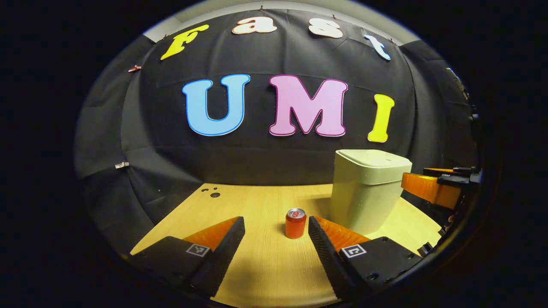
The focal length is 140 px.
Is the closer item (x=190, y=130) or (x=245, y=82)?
(x=245, y=82)

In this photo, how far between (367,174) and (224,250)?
0.288 m

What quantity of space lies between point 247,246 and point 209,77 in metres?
0.793

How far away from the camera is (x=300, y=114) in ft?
1.861

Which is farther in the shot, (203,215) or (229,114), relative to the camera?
(229,114)

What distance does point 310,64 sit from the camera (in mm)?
478

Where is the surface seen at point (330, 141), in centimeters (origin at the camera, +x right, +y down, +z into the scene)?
(26.5, -8.2, 60.7)

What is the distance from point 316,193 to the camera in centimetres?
66.2

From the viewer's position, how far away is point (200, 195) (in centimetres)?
61.8

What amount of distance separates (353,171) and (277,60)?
60.0 centimetres

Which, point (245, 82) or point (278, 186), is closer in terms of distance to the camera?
point (245, 82)

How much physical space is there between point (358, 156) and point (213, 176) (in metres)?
0.681

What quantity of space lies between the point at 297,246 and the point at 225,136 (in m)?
0.579

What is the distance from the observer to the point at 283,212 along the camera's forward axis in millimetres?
517

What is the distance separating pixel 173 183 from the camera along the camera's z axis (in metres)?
0.641

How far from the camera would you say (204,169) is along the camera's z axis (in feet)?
2.195

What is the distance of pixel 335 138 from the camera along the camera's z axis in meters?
0.599

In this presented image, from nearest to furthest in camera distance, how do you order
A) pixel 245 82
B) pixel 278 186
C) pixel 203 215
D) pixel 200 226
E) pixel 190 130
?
1. pixel 200 226
2. pixel 203 215
3. pixel 245 82
4. pixel 190 130
5. pixel 278 186

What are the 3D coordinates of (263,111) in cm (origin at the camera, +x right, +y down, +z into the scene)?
(-5.2, -22.9, 56.5)

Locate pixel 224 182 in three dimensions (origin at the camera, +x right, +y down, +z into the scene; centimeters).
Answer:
(-27.7, 16.1, 70.6)

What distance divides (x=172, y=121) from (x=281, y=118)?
1.842 feet

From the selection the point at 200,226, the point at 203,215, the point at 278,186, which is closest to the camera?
the point at 200,226

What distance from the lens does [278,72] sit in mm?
501
